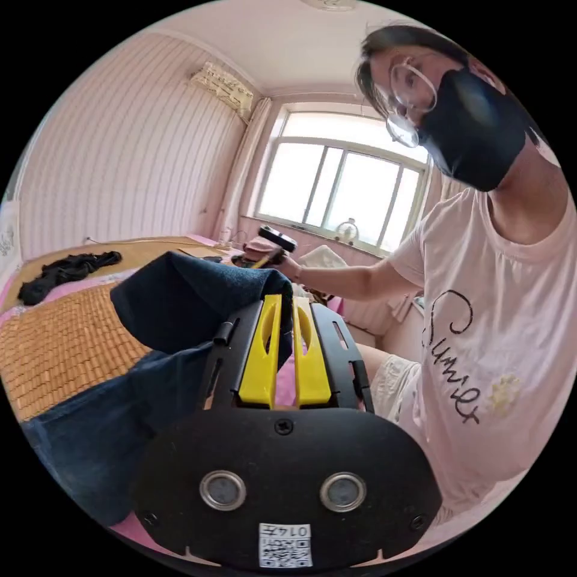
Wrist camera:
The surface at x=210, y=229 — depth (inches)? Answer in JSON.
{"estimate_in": 79.0}
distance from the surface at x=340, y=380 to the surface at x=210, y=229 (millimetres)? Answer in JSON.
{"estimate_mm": 2394}
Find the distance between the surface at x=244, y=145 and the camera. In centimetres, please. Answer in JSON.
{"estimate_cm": 157.8}
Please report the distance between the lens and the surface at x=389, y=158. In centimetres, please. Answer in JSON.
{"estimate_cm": 129.0}
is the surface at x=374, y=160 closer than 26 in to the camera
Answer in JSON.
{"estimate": false}
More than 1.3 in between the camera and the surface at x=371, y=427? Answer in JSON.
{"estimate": true}
